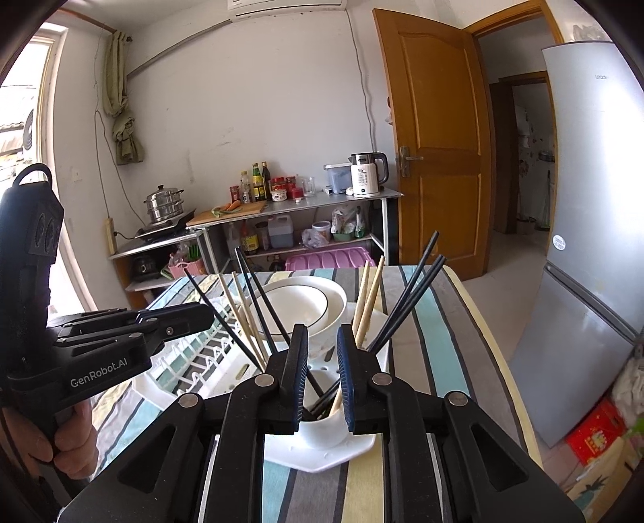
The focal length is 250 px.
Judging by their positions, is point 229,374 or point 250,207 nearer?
point 229,374

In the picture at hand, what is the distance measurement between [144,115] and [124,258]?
1.01 m

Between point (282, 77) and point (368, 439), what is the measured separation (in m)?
1.72

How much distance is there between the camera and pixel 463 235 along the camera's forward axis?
1425 millimetres

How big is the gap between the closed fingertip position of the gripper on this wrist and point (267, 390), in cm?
6.2

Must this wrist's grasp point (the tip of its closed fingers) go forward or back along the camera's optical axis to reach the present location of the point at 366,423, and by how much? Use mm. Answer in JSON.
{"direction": "back", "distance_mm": 65}

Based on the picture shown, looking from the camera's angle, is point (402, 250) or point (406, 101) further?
point (402, 250)

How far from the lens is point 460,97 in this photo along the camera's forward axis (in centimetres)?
102.8

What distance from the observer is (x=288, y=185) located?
147.2 centimetres

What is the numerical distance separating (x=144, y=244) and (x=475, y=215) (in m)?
2.03

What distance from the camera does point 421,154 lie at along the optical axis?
1169 millimetres

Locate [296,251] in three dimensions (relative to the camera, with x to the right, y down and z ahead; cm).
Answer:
(-14.3, -11.4, 152.2)

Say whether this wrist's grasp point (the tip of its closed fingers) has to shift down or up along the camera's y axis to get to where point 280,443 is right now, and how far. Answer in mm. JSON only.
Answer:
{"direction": "down", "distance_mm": 137}

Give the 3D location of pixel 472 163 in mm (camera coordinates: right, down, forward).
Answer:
(942, -661, 1215)

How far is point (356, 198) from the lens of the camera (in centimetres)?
117.4

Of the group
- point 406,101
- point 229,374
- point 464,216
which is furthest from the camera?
point 464,216

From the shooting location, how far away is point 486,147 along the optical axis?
3.844 feet

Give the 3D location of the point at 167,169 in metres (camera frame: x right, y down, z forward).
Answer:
(-1.031, -0.686, 1.352)

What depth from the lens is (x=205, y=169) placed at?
139.9 centimetres

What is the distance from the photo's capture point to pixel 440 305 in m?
0.39

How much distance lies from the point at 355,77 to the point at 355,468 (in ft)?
5.83

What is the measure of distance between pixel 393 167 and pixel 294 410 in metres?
1.59

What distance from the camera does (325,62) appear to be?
116.4 centimetres

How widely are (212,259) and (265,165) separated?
0.66 m

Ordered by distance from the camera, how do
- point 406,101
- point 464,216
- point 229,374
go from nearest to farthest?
point 229,374 < point 406,101 < point 464,216

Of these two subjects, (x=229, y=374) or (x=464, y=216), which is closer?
(x=229, y=374)

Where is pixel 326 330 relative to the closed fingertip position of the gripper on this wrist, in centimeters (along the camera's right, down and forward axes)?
(0.7, 3.0, 13.8)
